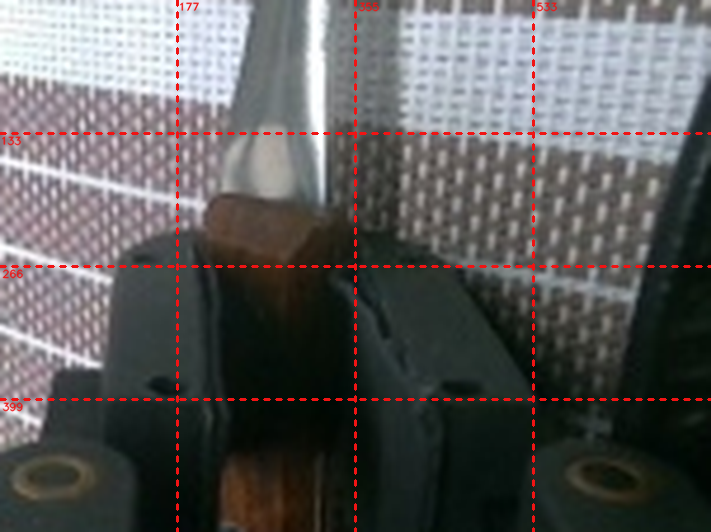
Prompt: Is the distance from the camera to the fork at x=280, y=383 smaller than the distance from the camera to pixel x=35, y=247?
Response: Yep

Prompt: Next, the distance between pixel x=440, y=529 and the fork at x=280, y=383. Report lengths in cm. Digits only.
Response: 2.0

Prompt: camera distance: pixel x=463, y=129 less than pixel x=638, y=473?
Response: Nope

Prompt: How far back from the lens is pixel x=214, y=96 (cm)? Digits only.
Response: 11.3

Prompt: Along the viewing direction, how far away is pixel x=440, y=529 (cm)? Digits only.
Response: 7.5

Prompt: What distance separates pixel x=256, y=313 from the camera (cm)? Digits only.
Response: 8.8

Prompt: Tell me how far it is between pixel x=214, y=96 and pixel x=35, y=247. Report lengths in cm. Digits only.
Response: 3.9

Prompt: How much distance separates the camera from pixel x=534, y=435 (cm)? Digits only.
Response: 7.5

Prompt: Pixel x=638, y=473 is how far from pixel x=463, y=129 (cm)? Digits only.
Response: 4.0

